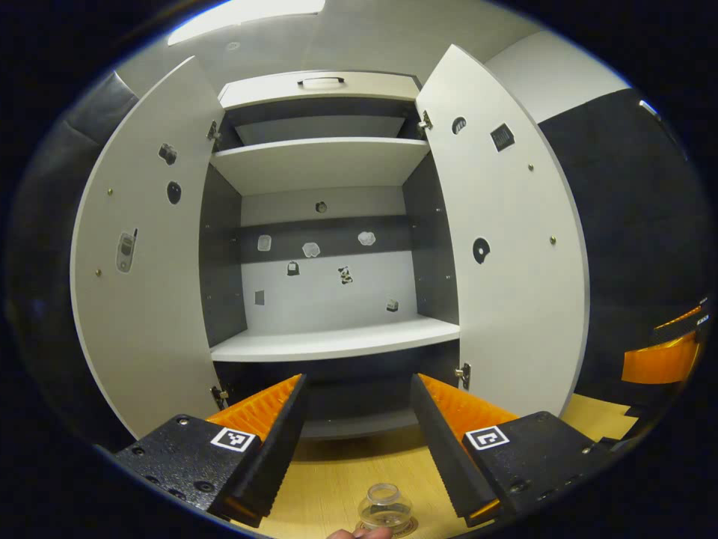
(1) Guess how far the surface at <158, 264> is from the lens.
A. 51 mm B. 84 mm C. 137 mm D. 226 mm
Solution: D. 226 mm
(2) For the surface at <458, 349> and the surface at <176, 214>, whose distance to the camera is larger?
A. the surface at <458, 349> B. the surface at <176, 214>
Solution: A. the surface at <458, 349>
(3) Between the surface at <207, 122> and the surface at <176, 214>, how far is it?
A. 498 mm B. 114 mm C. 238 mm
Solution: C. 238 mm
